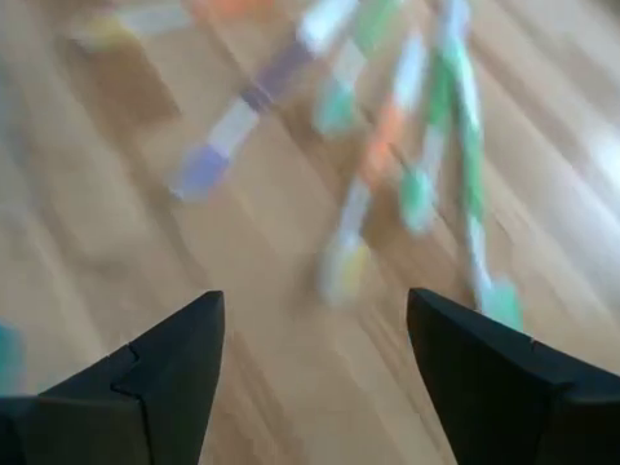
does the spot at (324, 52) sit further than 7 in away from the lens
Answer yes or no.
Yes

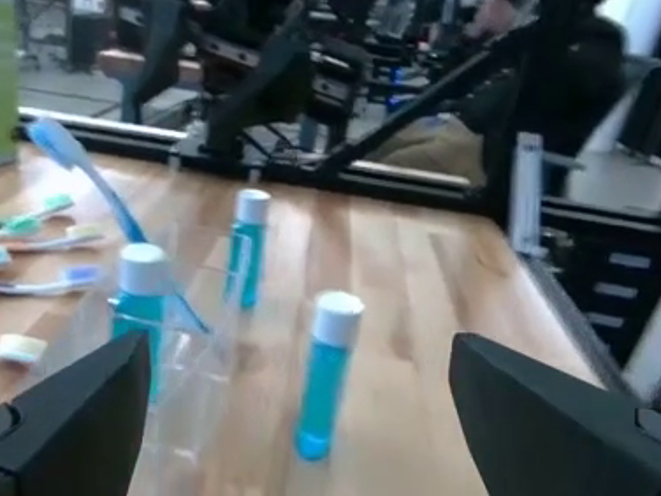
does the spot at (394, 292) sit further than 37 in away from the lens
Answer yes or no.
No

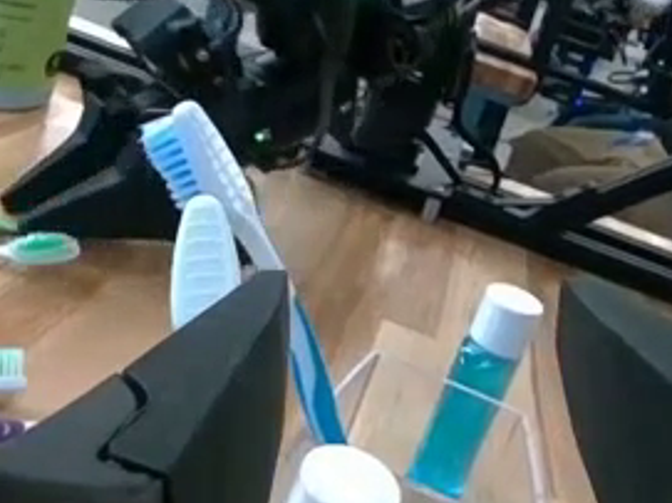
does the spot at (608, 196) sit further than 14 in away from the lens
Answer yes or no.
Yes

